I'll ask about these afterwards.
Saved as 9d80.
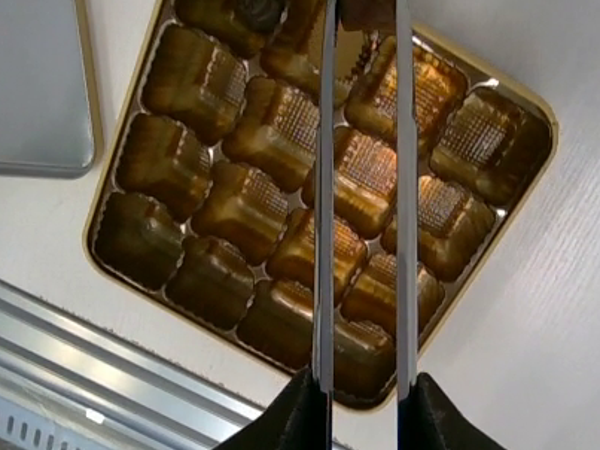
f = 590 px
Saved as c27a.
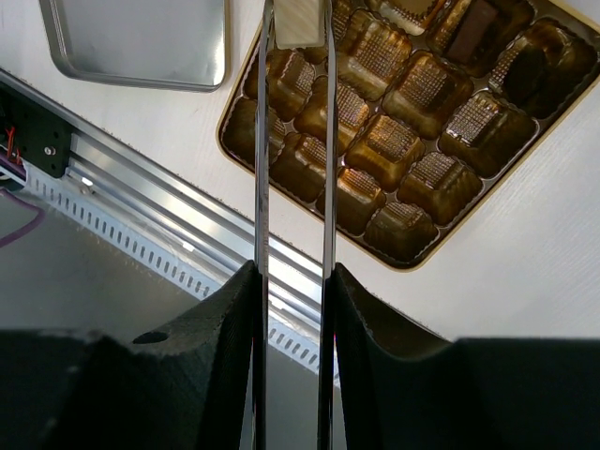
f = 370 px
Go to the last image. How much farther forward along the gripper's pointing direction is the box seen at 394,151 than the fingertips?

0.130 m.

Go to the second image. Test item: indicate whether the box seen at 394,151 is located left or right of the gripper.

Right.

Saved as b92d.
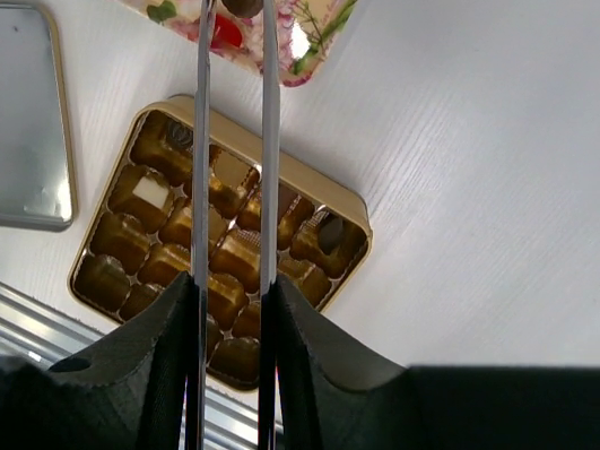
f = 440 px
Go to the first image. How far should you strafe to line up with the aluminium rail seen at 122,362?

0.170 m to the left.

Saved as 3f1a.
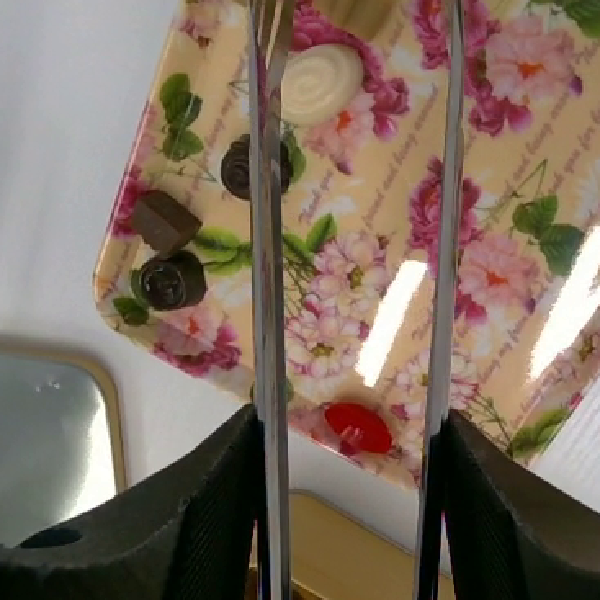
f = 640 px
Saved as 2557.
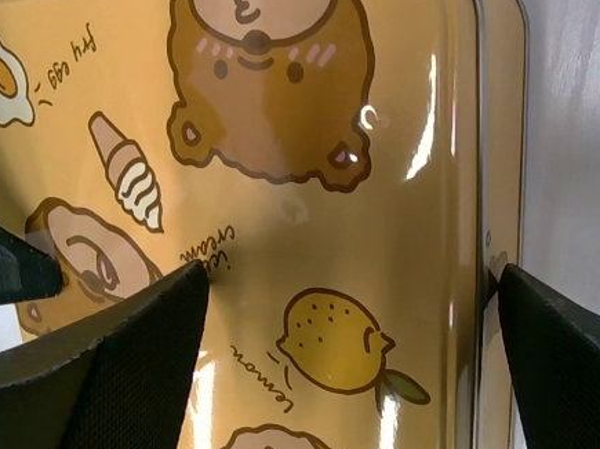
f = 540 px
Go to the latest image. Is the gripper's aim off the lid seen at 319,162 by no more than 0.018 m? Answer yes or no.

No.

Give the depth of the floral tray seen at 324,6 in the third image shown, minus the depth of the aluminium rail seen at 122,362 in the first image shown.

-0.104 m.

